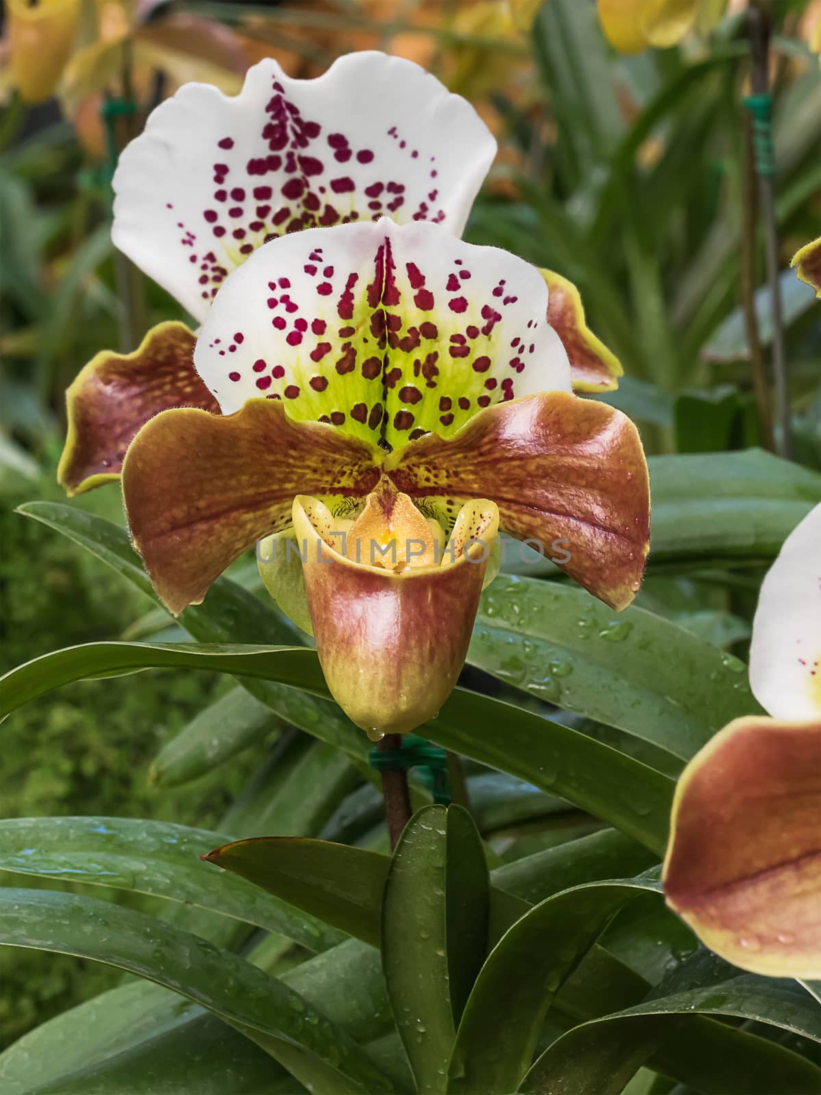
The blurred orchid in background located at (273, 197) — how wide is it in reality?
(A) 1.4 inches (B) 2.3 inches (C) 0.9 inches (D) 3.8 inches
D
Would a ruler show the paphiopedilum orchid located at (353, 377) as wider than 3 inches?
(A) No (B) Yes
B
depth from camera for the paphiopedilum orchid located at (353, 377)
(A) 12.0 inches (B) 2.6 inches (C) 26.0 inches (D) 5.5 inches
A
